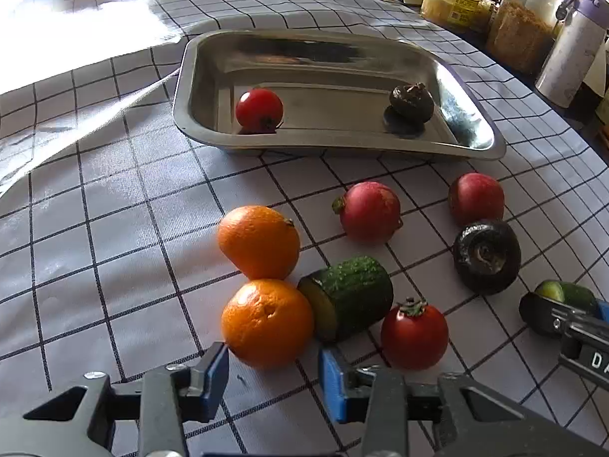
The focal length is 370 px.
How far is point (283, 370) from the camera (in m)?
0.171
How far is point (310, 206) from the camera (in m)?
0.227
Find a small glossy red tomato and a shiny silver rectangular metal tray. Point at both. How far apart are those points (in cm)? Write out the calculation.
Small glossy red tomato: at (259, 108), depth ≈ 23.8 cm
Shiny silver rectangular metal tray: at (322, 46), depth ≈ 31.1 cm
Gap in the image plane ≈ 11.6 cm
Depth gap = 31.1 − 23.8 = 7.3 cm
Straight-line distance = √(gap in the image plane² + depth gap²) = √(11.6² + 7.3²) = 13.7 cm
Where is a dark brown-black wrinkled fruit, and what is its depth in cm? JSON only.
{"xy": [412, 99], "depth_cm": 27.4}
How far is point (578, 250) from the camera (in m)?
0.232
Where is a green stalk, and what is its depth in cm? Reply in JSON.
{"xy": [414, 308], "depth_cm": 15.5}
